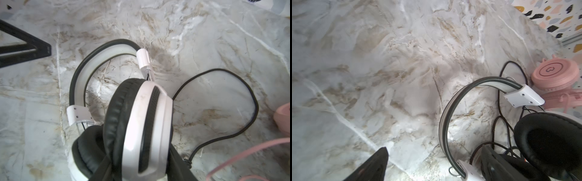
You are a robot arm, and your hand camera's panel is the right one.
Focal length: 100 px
Q: the depth at the pink headset at (555, 75)? Give it in centimeters.
A: 30.2 cm
Q: The gripper needs to line up with the pink headset at (555, 75); what side-to-side move does that take? Give it in centimeters.
A: Right: 36.3 cm
